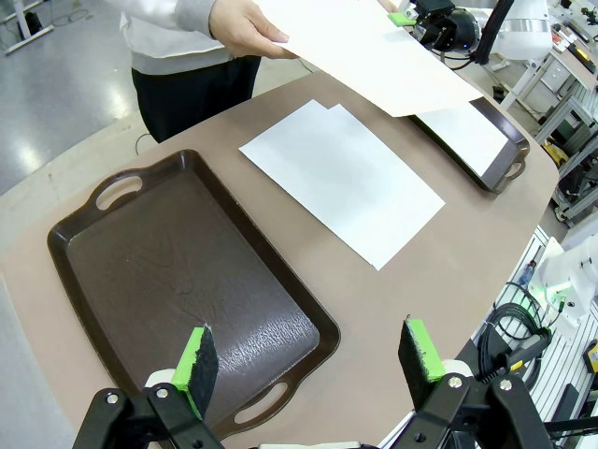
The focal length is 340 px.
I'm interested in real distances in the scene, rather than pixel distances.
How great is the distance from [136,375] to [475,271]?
0.57m

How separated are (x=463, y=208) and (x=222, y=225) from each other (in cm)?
45.5

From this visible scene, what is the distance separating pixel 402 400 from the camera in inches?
17.17

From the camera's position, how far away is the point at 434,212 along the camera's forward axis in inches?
23.36

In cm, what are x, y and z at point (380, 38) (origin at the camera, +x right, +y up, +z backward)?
(11.5, 26.7, -41.3)

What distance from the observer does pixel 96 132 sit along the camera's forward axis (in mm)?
1546

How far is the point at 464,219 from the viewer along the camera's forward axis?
1.971 feet

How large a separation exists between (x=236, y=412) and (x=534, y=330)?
715 mm

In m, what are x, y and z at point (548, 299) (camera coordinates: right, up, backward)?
(0.662, -0.187, -0.708)

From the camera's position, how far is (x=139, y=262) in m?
0.45

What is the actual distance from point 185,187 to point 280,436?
0.40 meters

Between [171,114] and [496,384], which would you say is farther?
[171,114]

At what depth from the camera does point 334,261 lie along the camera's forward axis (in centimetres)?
51.5

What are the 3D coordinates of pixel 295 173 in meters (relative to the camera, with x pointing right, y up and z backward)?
(-0.005, 0.095, -0.573)

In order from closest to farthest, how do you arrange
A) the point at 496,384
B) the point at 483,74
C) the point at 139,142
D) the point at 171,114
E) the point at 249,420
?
the point at 496,384 < the point at 249,420 < the point at 171,114 < the point at 139,142 < the point at 483,74

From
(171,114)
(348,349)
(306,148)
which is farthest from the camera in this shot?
(171,114)

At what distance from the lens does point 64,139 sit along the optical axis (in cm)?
149.1

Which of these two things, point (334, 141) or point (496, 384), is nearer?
point (496, 384)

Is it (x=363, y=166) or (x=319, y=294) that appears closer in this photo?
(x=319, y=294)

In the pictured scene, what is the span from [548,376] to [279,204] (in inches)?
30.84

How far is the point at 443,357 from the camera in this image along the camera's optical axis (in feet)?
1.56

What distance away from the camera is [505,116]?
30.54 inches

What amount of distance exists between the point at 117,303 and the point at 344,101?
57.4 centimetres
